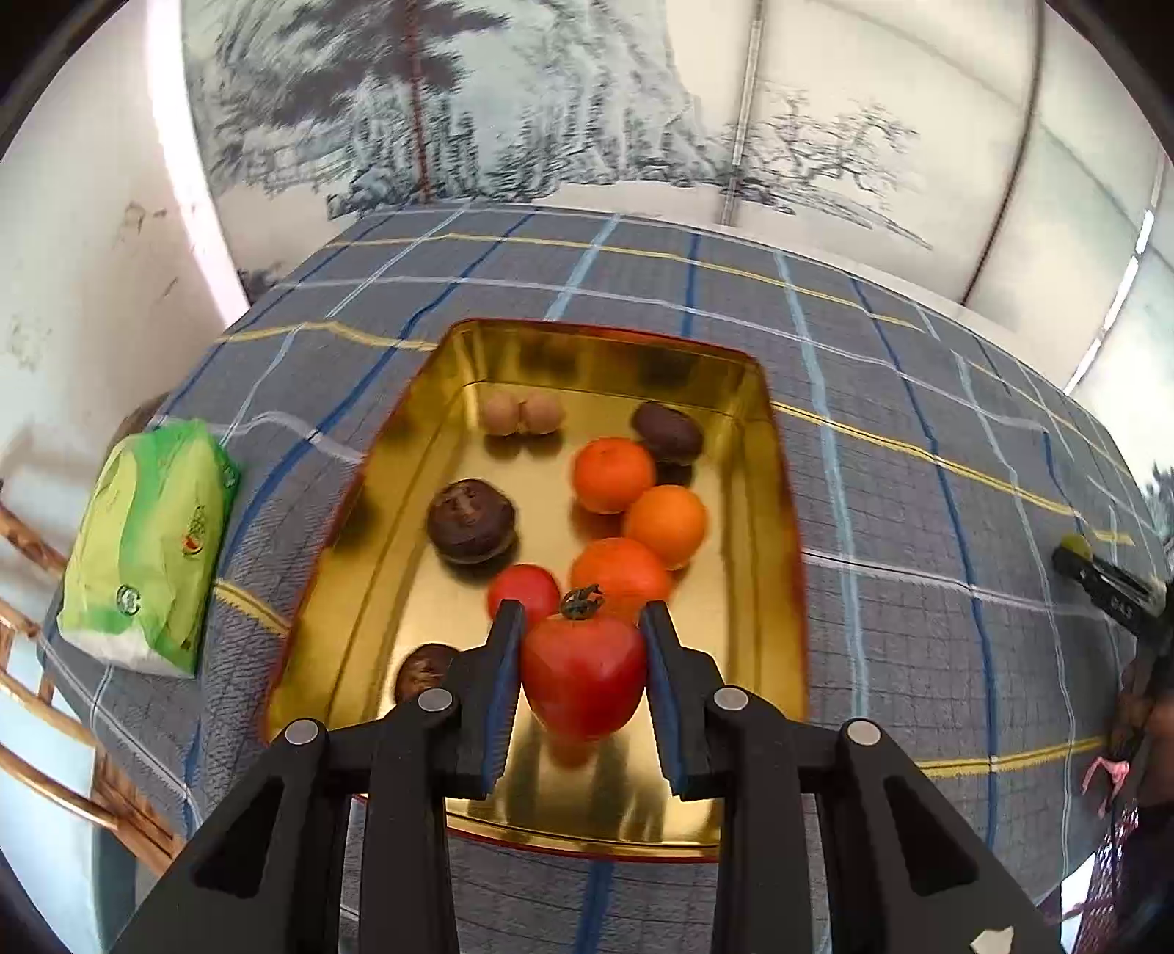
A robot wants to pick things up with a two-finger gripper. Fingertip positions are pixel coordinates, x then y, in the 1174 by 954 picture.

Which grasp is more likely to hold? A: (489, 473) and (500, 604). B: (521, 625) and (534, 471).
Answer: A

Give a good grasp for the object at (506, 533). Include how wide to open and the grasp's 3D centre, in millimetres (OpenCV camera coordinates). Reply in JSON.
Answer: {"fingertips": [[469, 473], [475, 611]], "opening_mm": 75, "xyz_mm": [-52, 17, 202]}

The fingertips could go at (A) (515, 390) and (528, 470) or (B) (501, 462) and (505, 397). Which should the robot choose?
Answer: B

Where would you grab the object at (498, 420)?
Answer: [[473, 418], [576, 428]]

